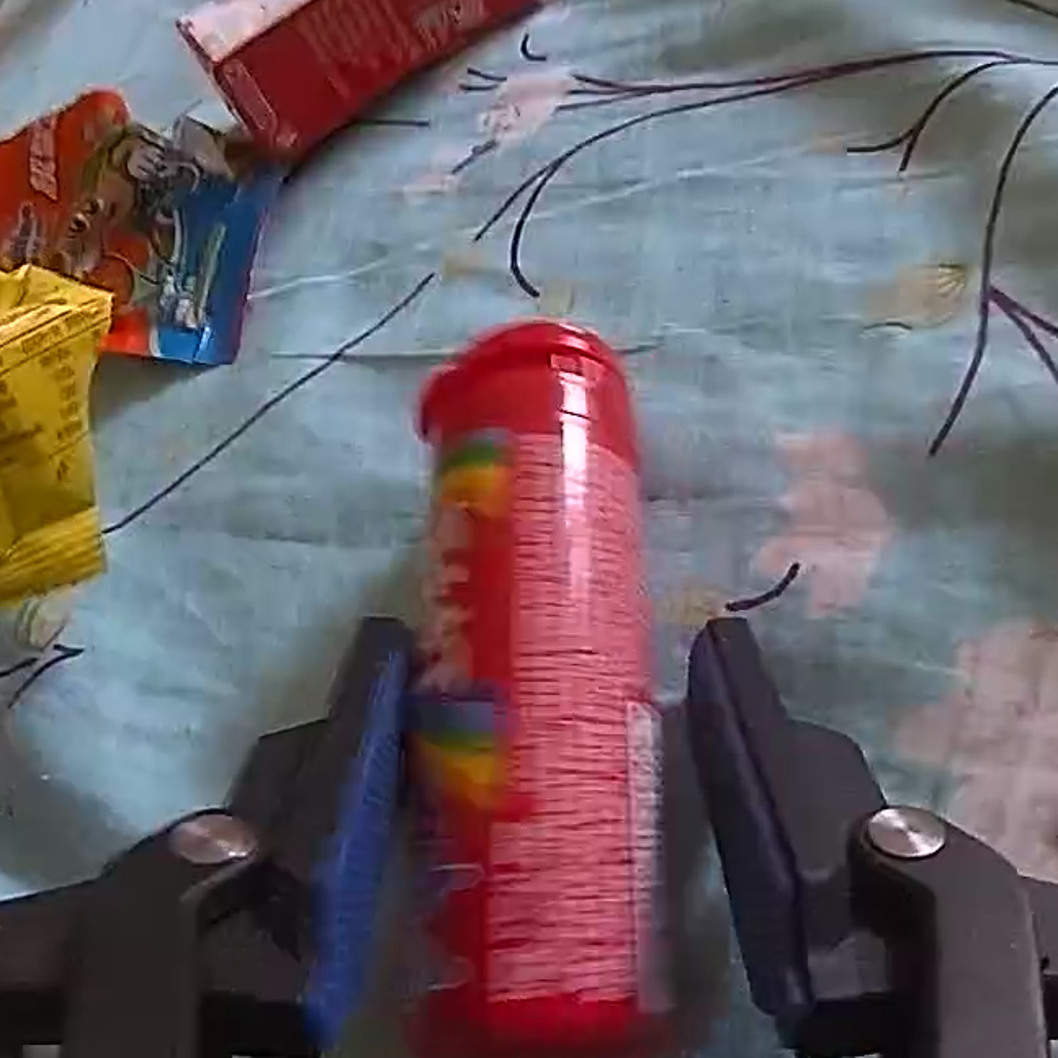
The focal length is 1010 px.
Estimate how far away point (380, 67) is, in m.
0.231
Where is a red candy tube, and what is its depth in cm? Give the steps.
Location: (533, 715)
Edges: (417, 692), (651, 694)
Size in pixels = √((651 − 417)² + (694 − 692)²) = 234 px
Actual size ≈ 2.5 cm
Depth = focal length × actual size / size in pixels = 1010 × 2.5 / 234 = 10.8 cm
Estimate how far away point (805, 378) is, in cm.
14.5
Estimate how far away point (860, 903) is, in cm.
7.3
